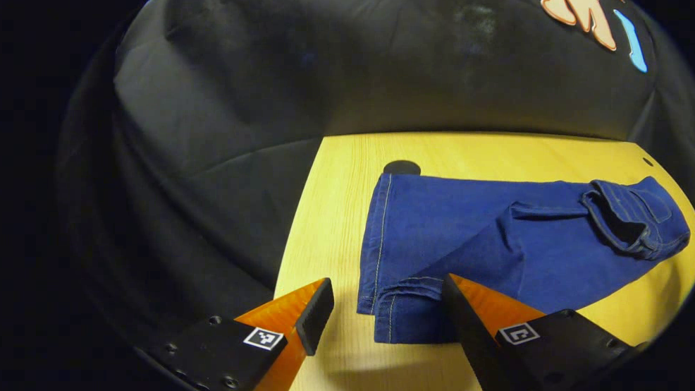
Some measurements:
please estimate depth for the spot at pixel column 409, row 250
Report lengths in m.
0.208
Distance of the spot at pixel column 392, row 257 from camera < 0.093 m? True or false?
False.
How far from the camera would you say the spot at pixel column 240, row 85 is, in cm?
32.9
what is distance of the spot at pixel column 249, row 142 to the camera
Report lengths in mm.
430
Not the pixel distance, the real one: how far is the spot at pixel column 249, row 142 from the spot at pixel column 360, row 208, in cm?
30.5
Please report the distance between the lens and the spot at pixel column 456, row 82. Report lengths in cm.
31.0
